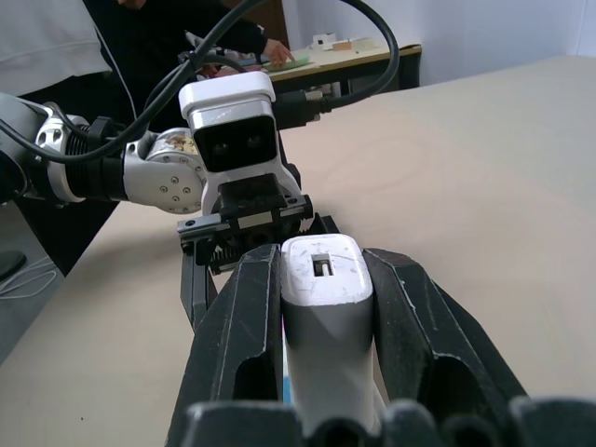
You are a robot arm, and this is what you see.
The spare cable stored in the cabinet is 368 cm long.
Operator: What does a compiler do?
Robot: It translates source code into a lower-level form, such as machine code, that a computer can run.
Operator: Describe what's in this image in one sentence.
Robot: A white and black robot arm with a cable and gripper sits over a beige tabletop, with a white and grey rounded object between black gripper jaws in the foreground and a person in dark clothing near a table behind.
Operator: which one closer to camera, the spot at pixel (86, 15) or the spot at pixel (295, 224)? Use a full sentence.
Robot: In this photo, of the spot at pixel (86, 15) and the spot at pixel (295, 224), the one closer to the camera is the spot at pixel (295, 224).
Operator: I'd like the distance from the camera to the spot at pixel (81, 145). [centimetres] Use a full sentence.
Robot: Seen from the camera, the spot at pixel (81, 145) lies at a depth of 26.7 centimetres.
Operator: For this image, determine the depth of the spot at pixel (369, 335). [centimetres] Use a full sentence.
Robot: Looking through the camera, the spot at pixel (369, 335) is about 8.7 centimetres away.
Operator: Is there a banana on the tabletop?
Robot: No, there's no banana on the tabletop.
Operator: Work out how far the point @ (325, 316) is from the camera's viewpoint. [centimetres] Use a full sentence.
Robot: The photo places the point @ (325, 316) at a depth of 8.1 centimetres.
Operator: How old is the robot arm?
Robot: Can't tell from a photo.
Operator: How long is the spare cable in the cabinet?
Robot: 368 cm.
